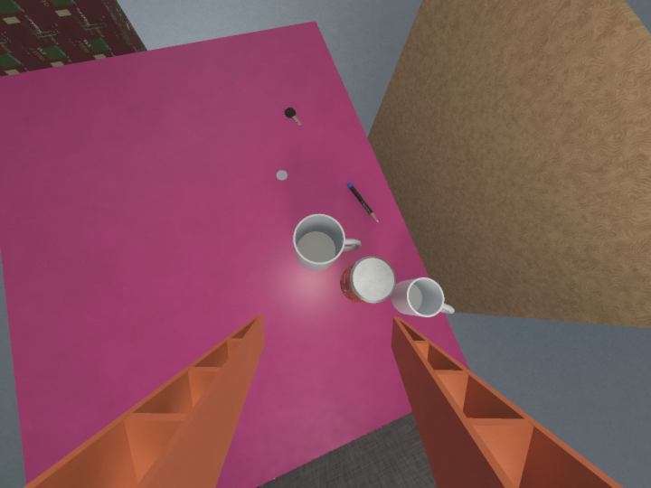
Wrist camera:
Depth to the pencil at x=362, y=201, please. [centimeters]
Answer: Roughly 51.6 centimeters.
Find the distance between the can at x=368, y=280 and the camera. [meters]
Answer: Roughly 0.378 meters.
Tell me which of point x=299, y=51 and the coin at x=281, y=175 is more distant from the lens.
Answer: Point x=299, y=51.
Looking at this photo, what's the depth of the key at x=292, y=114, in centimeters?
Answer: Roughly 55.6 centimeters.
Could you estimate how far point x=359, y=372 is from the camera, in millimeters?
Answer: Roughly 450 millimeters.
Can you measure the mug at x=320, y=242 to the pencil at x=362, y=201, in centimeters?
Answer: Roughly 12.7 centimeters.
